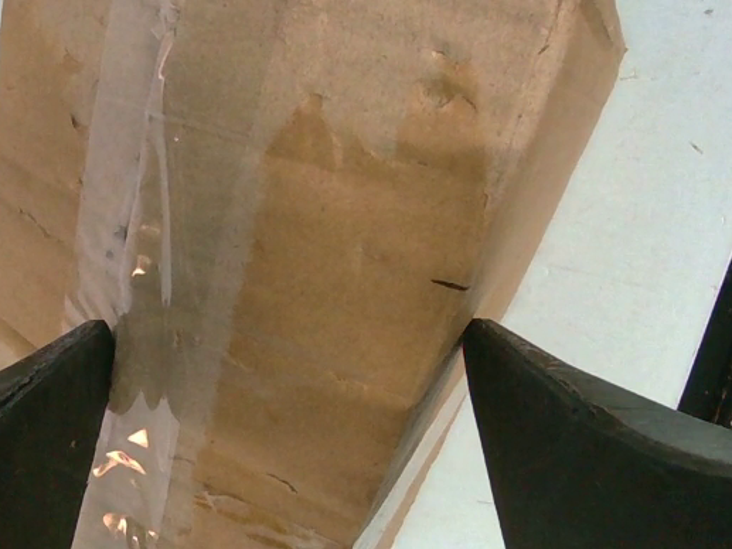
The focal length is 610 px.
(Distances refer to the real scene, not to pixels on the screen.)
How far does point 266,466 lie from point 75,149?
8.5 centimetres

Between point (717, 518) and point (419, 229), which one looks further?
point (419, 229)

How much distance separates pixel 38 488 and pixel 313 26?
0.306 ft

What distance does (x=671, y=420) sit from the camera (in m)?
0.09

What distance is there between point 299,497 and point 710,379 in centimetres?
23.0

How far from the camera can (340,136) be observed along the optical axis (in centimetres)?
11.1

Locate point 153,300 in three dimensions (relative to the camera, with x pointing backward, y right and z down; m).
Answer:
(-0.130, -0.047, 0.006)

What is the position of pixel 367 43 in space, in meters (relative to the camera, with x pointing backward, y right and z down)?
(-0.105, 0.000, -0.040)

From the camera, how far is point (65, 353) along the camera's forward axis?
0.370ft

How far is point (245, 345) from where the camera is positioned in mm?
128

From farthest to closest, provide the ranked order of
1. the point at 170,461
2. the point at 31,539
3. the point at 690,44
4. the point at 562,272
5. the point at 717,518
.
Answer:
the point at 562,272 > the point at 690,44 > the point at 170,461 > the point at 31,539 > the point at 717,518

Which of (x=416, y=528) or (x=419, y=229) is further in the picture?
(x=416, y=528)

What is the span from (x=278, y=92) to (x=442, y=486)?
0.969 ft

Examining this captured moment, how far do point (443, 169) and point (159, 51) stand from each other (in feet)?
0.20

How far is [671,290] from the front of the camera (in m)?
0.29

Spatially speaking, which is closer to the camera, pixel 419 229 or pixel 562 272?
pixel 419 229

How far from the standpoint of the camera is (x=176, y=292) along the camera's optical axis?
0.419 feet

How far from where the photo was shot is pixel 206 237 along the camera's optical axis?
0.12 m

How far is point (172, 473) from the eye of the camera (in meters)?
0.14

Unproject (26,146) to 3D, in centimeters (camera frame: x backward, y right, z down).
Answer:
(-14.6, -8.7, -3.3)

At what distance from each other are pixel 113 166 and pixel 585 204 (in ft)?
0.75

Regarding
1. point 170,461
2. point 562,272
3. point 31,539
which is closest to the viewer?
point 31,539

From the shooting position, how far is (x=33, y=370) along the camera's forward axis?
102mm
